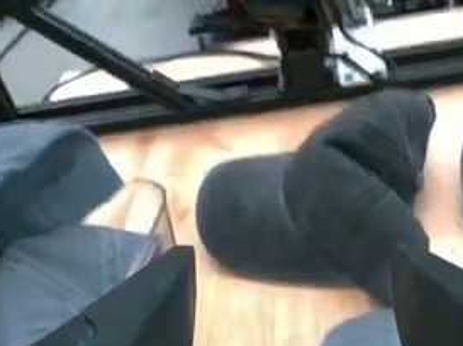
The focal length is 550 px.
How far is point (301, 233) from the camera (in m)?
0.400
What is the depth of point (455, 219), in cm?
41.9
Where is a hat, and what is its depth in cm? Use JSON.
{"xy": [304, 209], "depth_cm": 39.6}
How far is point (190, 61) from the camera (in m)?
0.747
